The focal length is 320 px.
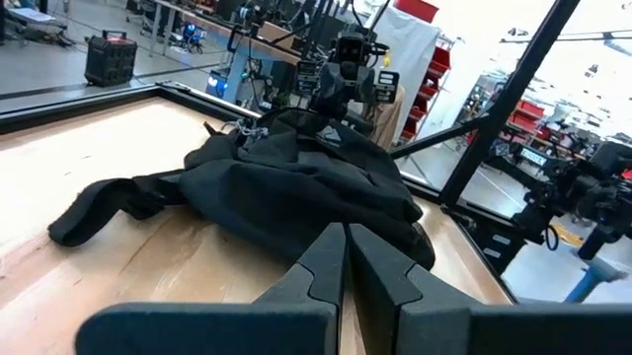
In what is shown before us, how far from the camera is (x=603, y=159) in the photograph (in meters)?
0.66

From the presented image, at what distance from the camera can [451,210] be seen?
0.77 metres

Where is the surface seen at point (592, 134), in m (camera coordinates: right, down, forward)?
(3.354, -0.556, 3.857)

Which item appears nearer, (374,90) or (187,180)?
(187,180)

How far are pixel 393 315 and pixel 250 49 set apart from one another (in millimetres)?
1936

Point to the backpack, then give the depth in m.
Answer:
(297, 177), 0.326 m

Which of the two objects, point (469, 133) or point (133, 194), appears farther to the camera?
point (469, 133)

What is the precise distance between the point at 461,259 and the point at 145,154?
529 mm

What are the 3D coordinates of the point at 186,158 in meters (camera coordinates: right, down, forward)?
(-0.157, -0.026, 0.378)

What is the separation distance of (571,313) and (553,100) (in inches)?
203.93

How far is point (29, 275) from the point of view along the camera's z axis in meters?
0.23

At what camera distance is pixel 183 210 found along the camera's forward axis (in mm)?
366

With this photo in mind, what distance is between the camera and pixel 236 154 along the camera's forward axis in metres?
0.40

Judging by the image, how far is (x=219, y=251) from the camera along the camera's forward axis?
33.1cm

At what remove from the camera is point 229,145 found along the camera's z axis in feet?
1.35

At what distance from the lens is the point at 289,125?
63.2cm

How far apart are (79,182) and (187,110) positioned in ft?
1.15

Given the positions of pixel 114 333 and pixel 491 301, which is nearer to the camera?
pixel 114 333
